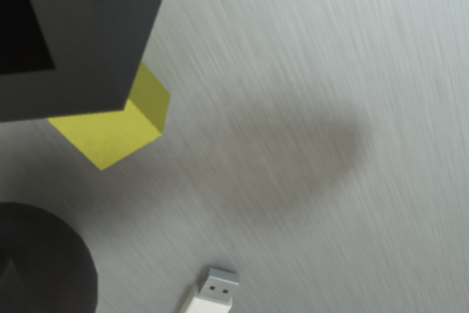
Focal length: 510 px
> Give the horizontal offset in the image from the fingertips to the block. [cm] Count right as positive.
-3.5
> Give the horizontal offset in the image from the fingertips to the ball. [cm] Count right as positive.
-5.9
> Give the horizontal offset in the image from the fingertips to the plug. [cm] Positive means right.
-1.8
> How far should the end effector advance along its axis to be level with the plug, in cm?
5.0
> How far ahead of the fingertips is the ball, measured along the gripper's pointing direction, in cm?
2.1
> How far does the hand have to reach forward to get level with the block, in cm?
3.5
